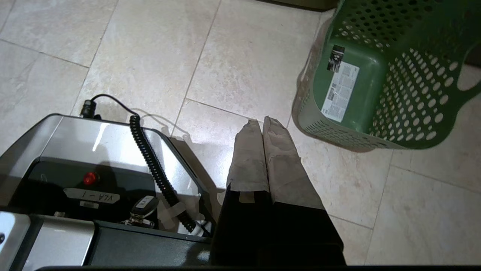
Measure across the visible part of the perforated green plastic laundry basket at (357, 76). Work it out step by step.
Actual size ≈ 40.2 cm
Endpoints: (299, 76), (459, 76)
Apparent size = 459 - 299 = 160 px
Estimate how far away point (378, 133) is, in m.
0.70
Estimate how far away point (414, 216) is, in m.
0.72
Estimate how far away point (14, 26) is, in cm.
82.6
